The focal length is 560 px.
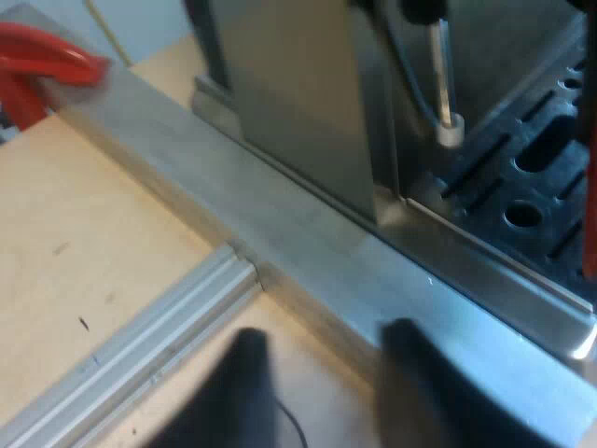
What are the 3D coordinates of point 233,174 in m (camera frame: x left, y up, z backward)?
(0.045, 0.040, -0.354)

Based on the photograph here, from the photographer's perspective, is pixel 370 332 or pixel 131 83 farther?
pixel 131 83

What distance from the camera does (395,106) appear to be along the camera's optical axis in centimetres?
28.1

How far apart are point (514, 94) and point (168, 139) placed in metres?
0.226

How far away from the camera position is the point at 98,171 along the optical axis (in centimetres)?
44.0

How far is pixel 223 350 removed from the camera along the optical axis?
335 mm

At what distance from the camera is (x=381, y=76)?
262mm

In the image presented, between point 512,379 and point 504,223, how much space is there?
8.5cm

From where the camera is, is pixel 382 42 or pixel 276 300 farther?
pixel 276 300

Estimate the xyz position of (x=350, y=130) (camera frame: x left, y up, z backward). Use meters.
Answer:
(-0.022, 0.054, -0.285)

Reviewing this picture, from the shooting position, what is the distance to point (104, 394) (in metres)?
0.307

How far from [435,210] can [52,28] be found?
0.356m

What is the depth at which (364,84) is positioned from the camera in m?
0.259

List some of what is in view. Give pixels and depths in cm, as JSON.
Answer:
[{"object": "wooden table", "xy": [84, 232], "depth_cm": 40.3}, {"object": "grooved aluminium rail", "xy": [140, 344], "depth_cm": 32.2}, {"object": "steam wand", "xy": [447, 84], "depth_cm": 28.1}]

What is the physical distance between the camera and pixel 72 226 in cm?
40.8

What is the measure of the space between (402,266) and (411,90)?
90 mm

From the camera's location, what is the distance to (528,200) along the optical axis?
30.7cm

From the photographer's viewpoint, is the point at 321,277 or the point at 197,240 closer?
the point at 321,277
